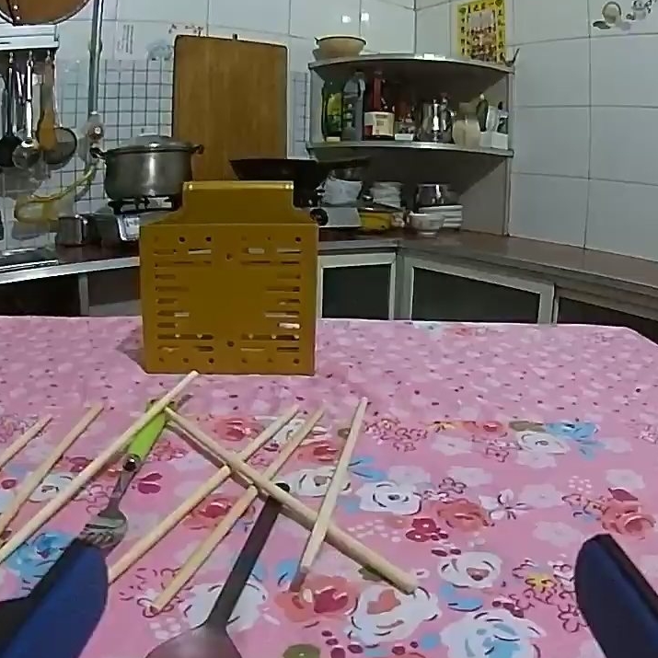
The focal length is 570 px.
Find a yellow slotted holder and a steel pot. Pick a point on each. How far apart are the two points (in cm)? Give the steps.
Yellow slotted holder: pixel (231, 269), depth ≈ 46.3 cm
Steel pot: pixel (154, 166), depth ≈ 135.1 cm
Offset across the image ≈ 59.5 cm
Depth offset = 135.1 - 46.3 = 88.8 cm
Distance = √(offset across the image² + depth offset²) = √(59.5² + 88.8²) = 106.9 cm
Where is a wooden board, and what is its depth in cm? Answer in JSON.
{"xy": [231, 86], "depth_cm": 176.2}
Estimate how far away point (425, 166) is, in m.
2.100
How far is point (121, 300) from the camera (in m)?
1.267
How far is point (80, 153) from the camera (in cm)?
154.8
